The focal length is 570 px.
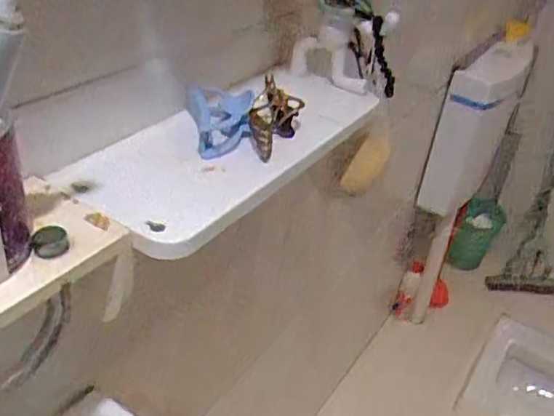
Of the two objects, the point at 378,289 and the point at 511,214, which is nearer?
the point at 378,289

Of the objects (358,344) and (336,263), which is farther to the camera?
(358,344)

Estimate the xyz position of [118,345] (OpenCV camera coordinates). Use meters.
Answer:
(-0.341, 0.297, 1.234)

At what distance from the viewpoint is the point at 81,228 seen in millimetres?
374

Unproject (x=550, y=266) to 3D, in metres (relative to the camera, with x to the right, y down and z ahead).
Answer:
(0.971, 0.208, 2.031)

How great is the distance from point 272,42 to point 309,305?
47.19 inches

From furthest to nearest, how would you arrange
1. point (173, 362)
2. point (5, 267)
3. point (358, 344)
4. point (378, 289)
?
point (358, 344)
point (378, 289)
point (173, 362)
point (5, 267)

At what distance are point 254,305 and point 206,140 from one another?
43.37 inches

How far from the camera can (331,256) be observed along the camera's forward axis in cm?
153.0

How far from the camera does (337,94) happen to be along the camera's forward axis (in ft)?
2.008

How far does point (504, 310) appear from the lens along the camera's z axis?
201.6 centimetres

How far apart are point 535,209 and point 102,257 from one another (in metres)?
1.800

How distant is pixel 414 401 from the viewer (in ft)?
6.321

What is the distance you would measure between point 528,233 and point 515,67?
2.846 ft

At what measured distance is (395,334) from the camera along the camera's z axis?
72.56 inches

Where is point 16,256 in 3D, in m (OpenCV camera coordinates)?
(-0.150, 0.028, 0.329)

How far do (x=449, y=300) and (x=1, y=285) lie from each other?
182.8 centimetres

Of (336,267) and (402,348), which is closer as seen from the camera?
(336,267)

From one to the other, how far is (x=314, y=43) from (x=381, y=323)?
4.511 ft

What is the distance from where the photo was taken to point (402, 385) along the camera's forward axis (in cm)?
191.4

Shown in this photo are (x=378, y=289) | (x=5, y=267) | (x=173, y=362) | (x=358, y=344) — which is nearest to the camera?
(x=5, y=267)

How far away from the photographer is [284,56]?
2.042 ft

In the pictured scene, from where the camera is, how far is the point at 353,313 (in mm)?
1757
